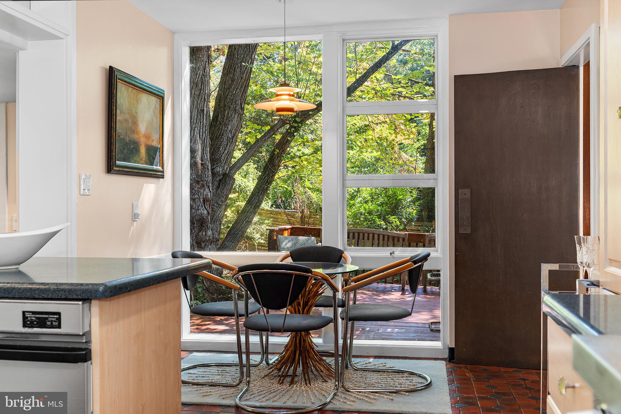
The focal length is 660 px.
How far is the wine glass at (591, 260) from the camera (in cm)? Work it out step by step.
Endpoints: (589, 235), (591, 278)
Actual span ~ 15.3 cm
Span in the image = sqrt((591 - 589)**2 + (278 - 235)**2) = 43 px
Distance from the camera = focal length * actual span / span in the image = 660 * 15.3 / 43 = 234.8 cm
